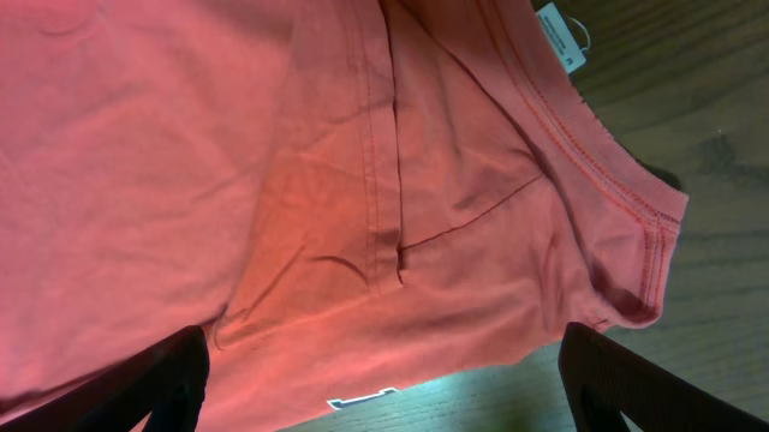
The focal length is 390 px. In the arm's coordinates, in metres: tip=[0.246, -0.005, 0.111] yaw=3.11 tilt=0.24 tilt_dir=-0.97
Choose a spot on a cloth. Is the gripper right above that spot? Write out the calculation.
Cloth: pixel (327, 178)
Spot straight below the gripper: (415, 226)
Error right in the picture ≈ -0.050 m
Error up in the picture ≈ 0.025 m
Picture right, in the arm's axes = (cos(yaw), sin(yaw)) = (cos(3.11), sin(3.11)) = (-1.000, 0.032)
Picture up, in the arm's axes = (-sin(yaw), cos(yaw)) = (-0.032, -1.000)
Move = error right * picture right + error up * picture up = -0.050 * (-1.000, 0.032) + 0.025 * (-0.032, -1.000) = (0.049, -0.027) m
New position = tip + move = (0.246, -0.005) + (0.049, -0.027) = (0.295, -0.032) m
Distance to move = sqrt(0.049^2 + (-0.027)^2) = 0.056 m
Lined up (within 0.02 m)? 0.056 >= 0.02, so no
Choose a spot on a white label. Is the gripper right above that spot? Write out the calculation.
White label: pixel (565, 46)
Spot straight below the gripper: (415, 226)
Error right in the picture ≈ 0.068 m
Error up in the picture ≈ 0.091 m
Picture right, in the arm's axes = (cos(yaw), sin(yaw)) = (cos(3.11), sin(3.11)) = (-1.000, 0.032)
Picture up, in the arm's axes = (-sin(yaw), cos(yaw)) = (-0.032, -1.000)
Move = error right * picture right + error up * picture up = 0.068 * (-1.000, 0.032) + 0.091 * (-0.032, -1.000) = (-0.071, -0.089) m
New position = tip + move = (0.246, -0.005) + (-0.071, -0.089) = (0.175, -0.094) m
Distance to move = sqrt((-0.071)^2 + (-0.089)^2) = 0.114 m
Lined up (within 0.02 m)? 0.114 >= 0.02, so no
